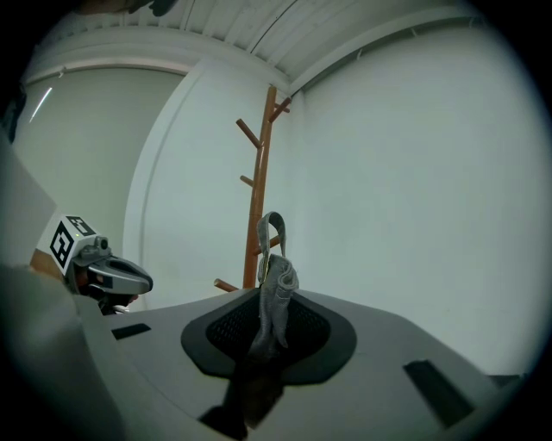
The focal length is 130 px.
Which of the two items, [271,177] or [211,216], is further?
[271,177]

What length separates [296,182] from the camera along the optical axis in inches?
37.06

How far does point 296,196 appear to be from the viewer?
924 mm

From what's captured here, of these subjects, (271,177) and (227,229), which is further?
(271,177)

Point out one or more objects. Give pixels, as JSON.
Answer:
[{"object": "strap", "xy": [274, 257]}]

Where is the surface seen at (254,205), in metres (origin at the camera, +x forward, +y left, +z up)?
(0.306, 0.052, 0.038)

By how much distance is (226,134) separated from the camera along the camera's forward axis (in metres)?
0.713

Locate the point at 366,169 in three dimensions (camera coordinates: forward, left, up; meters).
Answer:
(0.570, -0.472, 0.270)

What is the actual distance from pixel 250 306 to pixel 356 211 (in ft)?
2.229

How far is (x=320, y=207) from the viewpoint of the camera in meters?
0.769

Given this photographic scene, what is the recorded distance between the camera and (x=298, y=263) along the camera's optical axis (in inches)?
32.68

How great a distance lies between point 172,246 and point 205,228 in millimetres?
203

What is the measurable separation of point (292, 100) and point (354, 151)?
0.974m

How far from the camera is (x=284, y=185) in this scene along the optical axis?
3.203 ft

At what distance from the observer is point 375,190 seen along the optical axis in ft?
1.747

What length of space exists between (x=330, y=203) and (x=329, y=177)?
164 millimetres

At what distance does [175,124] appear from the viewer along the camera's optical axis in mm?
535
